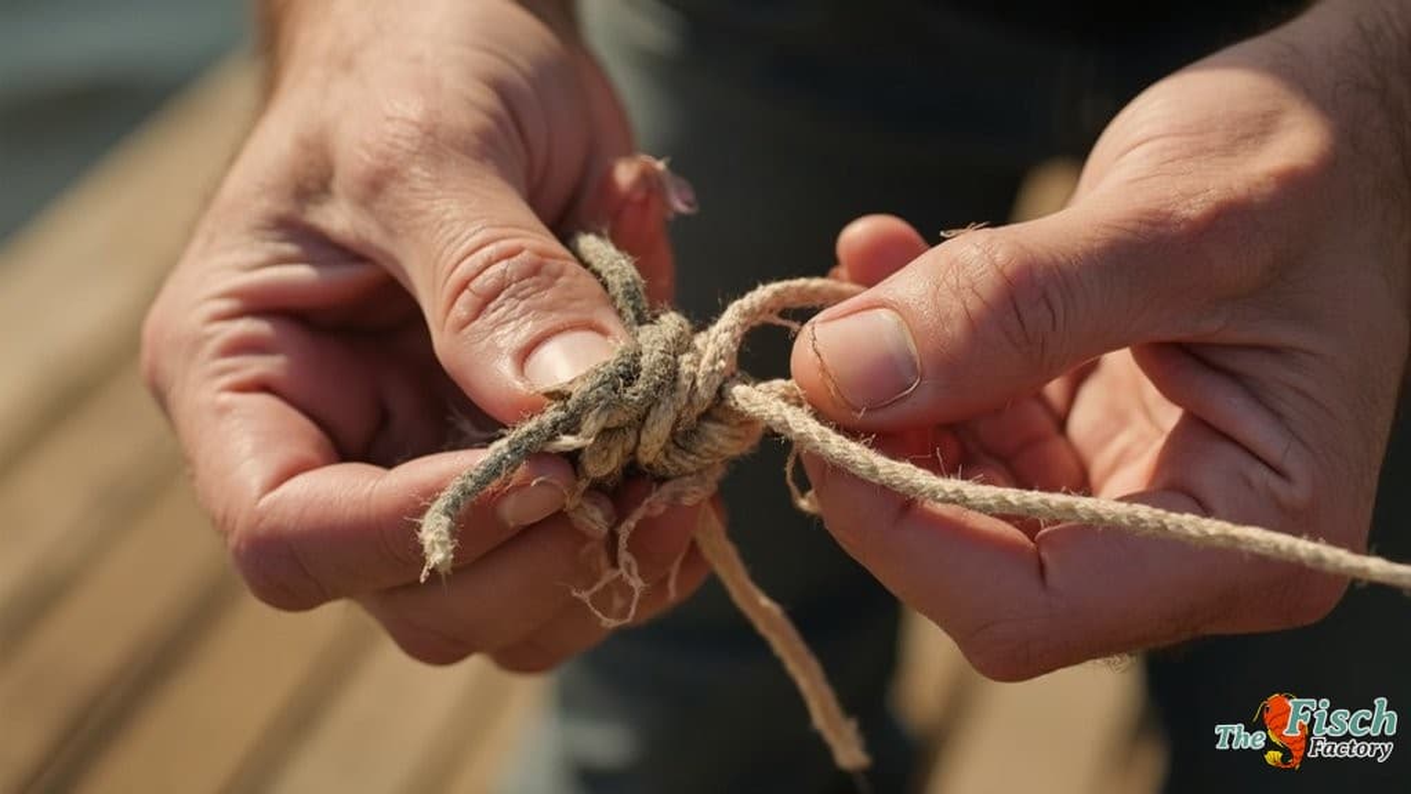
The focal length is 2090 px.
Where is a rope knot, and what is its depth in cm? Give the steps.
Position in the image: (655, 409)
Edge pixels: (548, 446), (740, 379)
Apparent size = √((740 - 548)² + (446 - 379)²) = 203 px
Physical size ≈ 2.8 cm
Distance = focal length × physical size / apparent size = 2090 × 2.8 / 203 = 28.8 cm
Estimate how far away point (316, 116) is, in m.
0.317
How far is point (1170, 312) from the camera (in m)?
0.278
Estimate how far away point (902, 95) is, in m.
0.381
